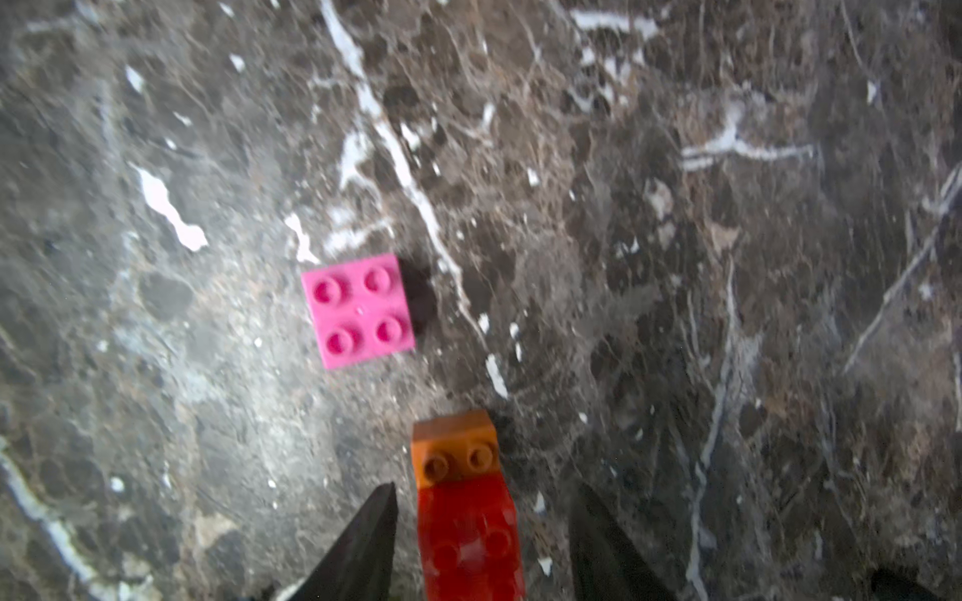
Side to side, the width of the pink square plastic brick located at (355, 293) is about 31 mm.
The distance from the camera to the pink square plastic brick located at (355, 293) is 115 mm.
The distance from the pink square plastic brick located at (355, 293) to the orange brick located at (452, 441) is 60 mm.
